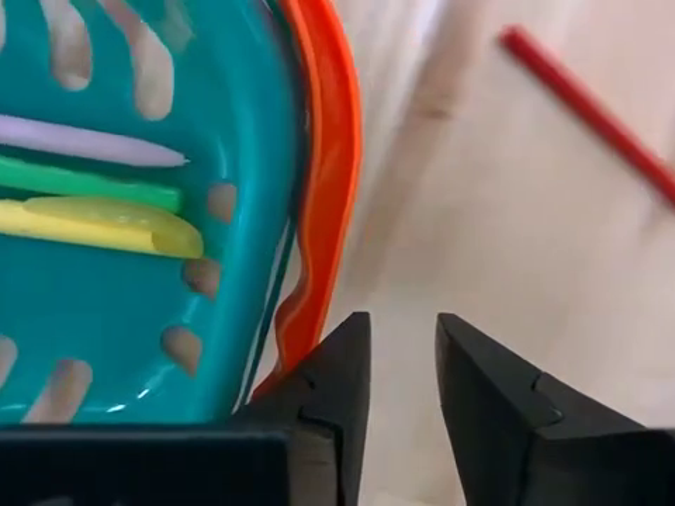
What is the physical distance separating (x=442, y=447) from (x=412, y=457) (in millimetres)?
13

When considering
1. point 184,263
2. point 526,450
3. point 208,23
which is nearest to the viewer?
point 526,450

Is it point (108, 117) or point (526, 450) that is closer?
point (526, 450)

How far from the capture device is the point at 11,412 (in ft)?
0.568

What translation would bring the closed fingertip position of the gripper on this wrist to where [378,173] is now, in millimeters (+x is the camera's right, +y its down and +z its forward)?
(-3, -48, 52)

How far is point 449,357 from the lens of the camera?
93 millimetres

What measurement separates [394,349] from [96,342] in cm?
10.8

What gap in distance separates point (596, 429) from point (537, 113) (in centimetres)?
13.1

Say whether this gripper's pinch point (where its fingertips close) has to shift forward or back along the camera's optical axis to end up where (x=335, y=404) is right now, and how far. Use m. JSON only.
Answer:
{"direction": "back", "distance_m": 0.043}

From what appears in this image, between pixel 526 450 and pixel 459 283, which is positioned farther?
pixel 459 283

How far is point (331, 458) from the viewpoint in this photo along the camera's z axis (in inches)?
2.18

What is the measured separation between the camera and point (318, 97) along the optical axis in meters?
0.138

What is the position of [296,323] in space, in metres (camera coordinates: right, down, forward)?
(-0.013, 0.023, 0.152)

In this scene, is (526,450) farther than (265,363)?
No

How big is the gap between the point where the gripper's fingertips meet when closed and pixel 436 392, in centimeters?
7.9

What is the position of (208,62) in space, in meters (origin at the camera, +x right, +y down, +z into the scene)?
(-0.040, -0.060, 0.146)

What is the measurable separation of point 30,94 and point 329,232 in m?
0.105

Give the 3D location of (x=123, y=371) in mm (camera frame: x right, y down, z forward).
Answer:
(-78, 43, 171)

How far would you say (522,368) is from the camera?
0.075 meters

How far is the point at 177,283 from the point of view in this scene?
16.3cm

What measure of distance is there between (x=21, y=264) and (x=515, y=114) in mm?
178

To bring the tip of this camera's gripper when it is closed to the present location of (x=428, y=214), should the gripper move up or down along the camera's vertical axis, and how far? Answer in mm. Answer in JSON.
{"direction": "up", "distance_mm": 34}

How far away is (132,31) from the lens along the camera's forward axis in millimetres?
148

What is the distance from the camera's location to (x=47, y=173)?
5.96 inches

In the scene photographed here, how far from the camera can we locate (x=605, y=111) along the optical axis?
0.518ft

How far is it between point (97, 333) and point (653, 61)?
0.222 metres

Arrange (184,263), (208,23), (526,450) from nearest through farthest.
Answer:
(526,450) < (208,23) < (184,263)
